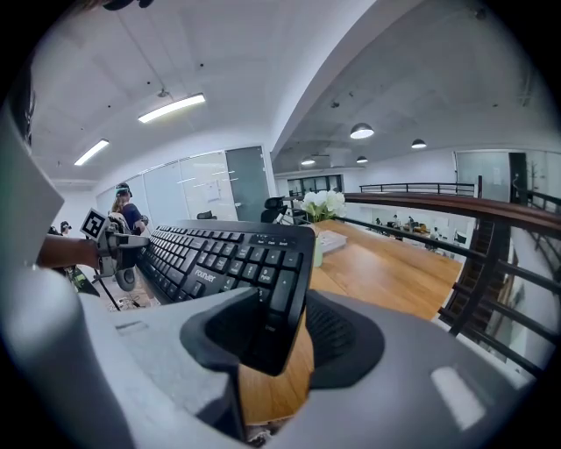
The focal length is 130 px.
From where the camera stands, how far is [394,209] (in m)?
4.195

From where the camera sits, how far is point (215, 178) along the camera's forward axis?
9.240 feet

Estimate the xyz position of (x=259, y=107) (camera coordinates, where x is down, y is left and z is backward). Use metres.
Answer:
(-2.814, 0.538, -2.560)

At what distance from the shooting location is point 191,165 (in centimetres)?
260.0

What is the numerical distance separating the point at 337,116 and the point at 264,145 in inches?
99.14

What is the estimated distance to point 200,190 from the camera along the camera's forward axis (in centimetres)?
275.5

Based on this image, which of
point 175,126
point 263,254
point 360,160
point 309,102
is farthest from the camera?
point 360,160

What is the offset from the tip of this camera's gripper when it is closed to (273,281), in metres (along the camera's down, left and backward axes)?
(-0.003, 0.001, -0.002)

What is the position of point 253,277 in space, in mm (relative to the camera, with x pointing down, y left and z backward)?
(48, 25, -112)

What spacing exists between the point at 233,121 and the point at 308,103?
2.202 m

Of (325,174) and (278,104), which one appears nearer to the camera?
(278,104)

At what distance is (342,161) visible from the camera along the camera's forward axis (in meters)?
5.265

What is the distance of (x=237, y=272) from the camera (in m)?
0.117

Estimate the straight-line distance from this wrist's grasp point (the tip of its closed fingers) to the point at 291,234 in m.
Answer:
0.051

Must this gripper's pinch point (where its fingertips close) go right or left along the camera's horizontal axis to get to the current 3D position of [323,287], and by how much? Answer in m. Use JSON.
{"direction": "right", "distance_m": 0.144}

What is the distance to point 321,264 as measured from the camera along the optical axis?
53.3 cm

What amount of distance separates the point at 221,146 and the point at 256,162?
928mm

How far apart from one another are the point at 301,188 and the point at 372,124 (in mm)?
3887

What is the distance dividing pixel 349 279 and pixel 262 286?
0.419 metres

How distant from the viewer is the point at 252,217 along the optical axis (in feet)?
10.509

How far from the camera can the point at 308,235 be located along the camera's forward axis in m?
0.127

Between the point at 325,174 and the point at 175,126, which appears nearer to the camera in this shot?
the point at 175,126

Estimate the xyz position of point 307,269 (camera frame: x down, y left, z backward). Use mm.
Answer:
(40, -22, -111)

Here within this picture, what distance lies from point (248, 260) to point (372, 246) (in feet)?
2.199

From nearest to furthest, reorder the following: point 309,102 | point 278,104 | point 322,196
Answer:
1. point 322,196
2. point 309,102
3. point 278,104

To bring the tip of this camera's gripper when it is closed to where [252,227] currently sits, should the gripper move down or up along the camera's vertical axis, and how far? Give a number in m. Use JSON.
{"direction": "up", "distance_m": 0.049}
